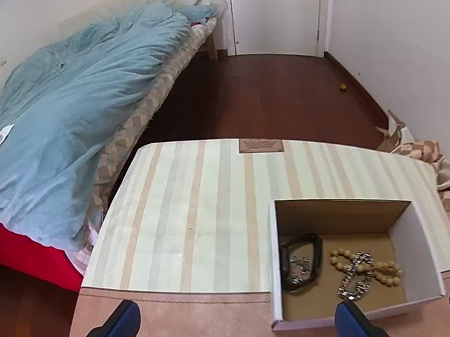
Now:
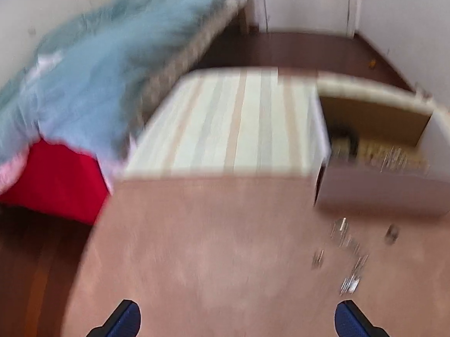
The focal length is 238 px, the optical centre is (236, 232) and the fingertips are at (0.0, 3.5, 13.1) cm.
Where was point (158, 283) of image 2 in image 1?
out of view
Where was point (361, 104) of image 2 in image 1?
[324, 203]
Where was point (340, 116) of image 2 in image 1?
[302, 219]
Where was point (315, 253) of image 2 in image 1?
out of view
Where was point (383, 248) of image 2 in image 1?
out of view
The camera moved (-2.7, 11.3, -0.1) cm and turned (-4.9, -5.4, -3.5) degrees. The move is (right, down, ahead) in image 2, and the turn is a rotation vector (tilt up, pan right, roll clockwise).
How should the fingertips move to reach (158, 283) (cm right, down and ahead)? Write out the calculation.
Match in image 1: out of view, so can't triangulate
Estimated depth ≈ 22.2 cm
Right of the camera ≈ -7.8 cm
Down from the camera ≈ 5.1 cm
From the fingertips = (right, down, depth) − fingertips = (-7.8, 5.1, 22.2) − (0.0, 3.5, 13.1) = (-7.8, 1.6, 9.1) cm
If I closed now, would that point be between the fingertips? no
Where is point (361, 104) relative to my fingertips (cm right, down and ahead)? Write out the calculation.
Match in image 1: (324, 203)
Lens distortion: too large to triangulate
Estimated depth ≈ 22.8 cm
Right of the camera ≈ 15.2 cm
Down from the camera ≈ -15.4 cm
From the fingertips = (right, down, depth) − fingertips = (15.2, -15.4, 22.8) − (0.0, 3.5, 13.1) = (15.2, -18.9, 9.7) cm
If I closed now, would that point be between the fingertips? no
